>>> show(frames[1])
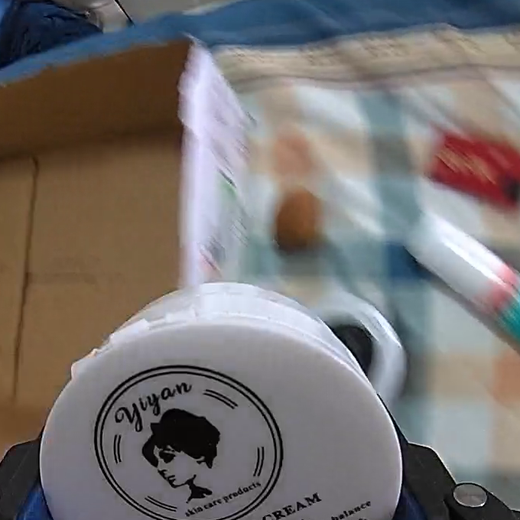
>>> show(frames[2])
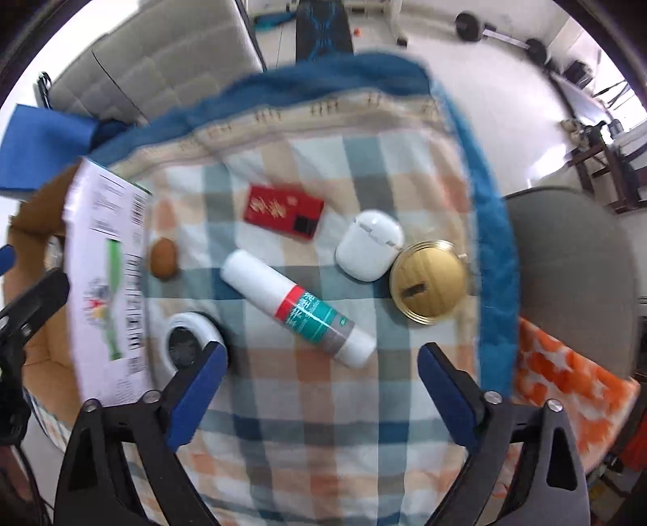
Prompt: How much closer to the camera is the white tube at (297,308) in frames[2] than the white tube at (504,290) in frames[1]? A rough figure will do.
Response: 4 centimeters

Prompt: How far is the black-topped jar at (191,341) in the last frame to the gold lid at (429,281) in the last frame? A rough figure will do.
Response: ~20 centimeters

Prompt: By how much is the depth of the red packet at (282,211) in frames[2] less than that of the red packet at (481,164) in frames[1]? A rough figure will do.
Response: 5 centimeters

